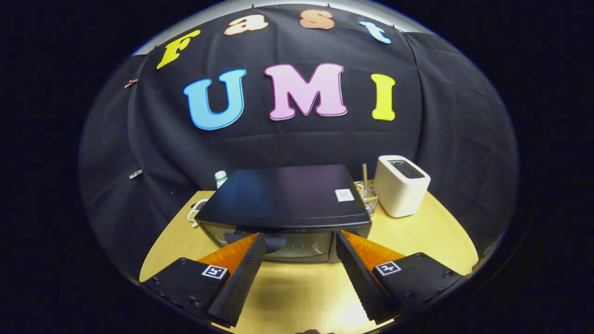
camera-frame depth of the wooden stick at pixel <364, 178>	49.9 cm
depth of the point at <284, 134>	67.0 cm
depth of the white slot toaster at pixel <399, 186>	37.2 cm
